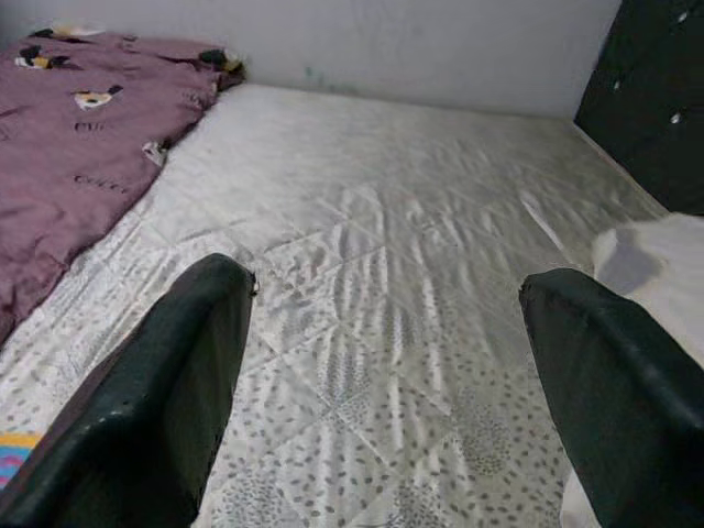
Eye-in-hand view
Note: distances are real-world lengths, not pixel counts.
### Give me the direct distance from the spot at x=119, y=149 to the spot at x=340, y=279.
approx. 21.4 in

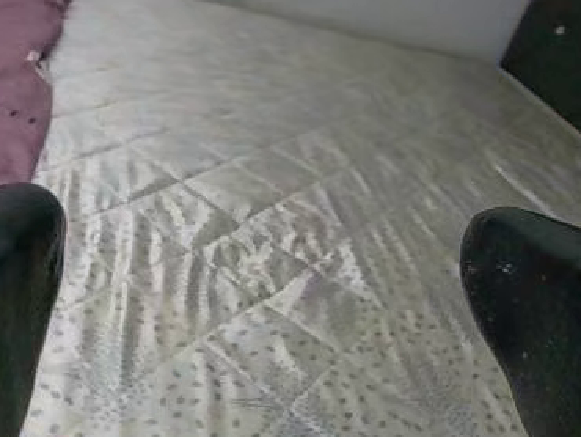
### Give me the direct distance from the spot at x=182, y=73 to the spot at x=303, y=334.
approx. 22.4 in

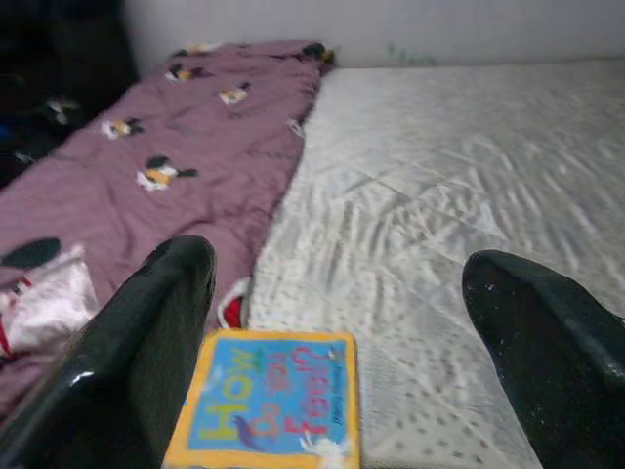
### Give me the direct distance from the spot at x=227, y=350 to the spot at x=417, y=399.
approx. 8.9 in

